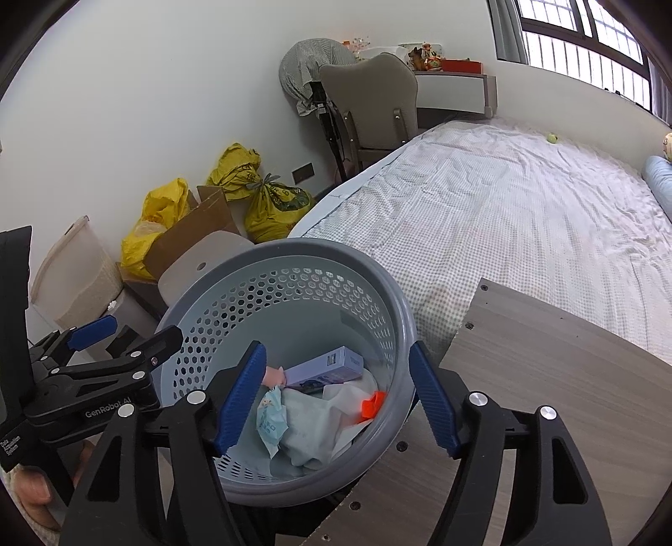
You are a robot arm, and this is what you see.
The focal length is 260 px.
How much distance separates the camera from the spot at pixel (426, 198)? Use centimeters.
It's roughly 52.2 cm from the lens.

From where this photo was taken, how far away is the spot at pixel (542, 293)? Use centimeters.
29.6 cm, roughly.

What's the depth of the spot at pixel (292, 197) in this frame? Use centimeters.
Maybe 118.5 cm.

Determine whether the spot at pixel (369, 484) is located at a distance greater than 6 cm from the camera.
yep

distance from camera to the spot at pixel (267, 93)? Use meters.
I'd estimate 1.068 m.

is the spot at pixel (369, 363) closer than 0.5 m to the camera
yep

